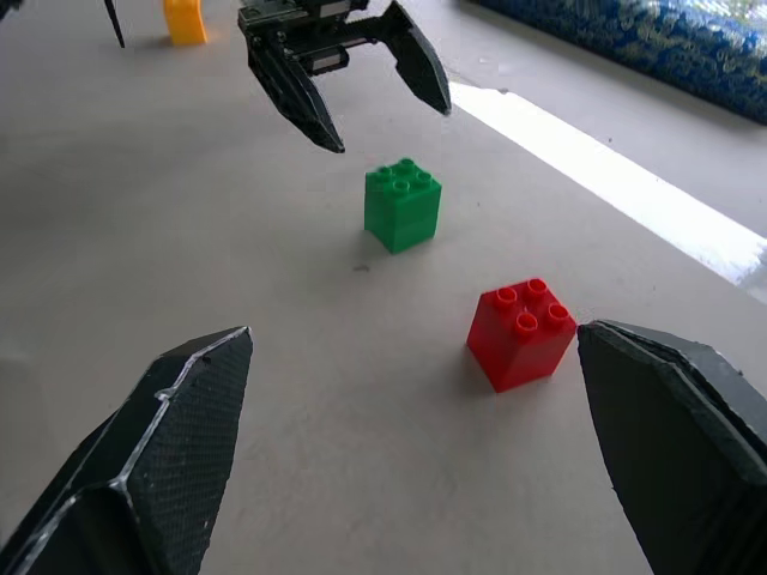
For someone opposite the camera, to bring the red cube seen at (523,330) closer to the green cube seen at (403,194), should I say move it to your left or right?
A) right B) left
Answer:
A) right
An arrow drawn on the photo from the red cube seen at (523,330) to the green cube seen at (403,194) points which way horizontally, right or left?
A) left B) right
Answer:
A) left
